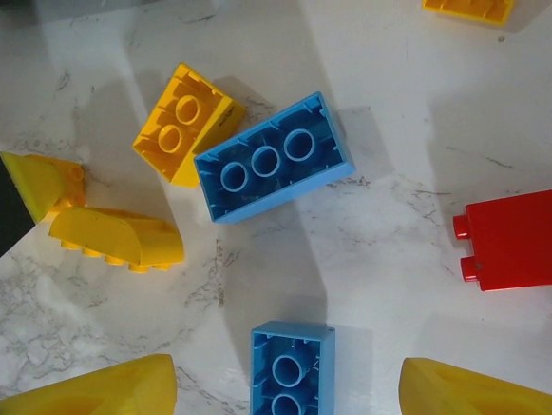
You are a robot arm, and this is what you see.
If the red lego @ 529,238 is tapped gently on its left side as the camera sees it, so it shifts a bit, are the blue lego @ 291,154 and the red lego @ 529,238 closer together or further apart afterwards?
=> further apart
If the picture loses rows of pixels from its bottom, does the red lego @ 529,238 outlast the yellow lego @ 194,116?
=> no
